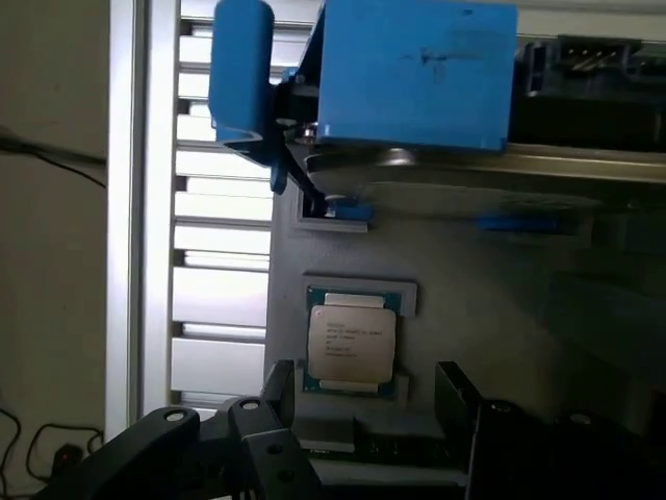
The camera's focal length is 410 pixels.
From the lens, the spot at pixel (275,383) is about 12.7 cm away.
Out of the spot at pixel (230,163) and the spot at pixel (287,147), the one further from the camera is the spot at pixel (230,163).
The distance of the spot at pixel (76,399) from the spot at pixel (230,163) is about 117.7 cm.
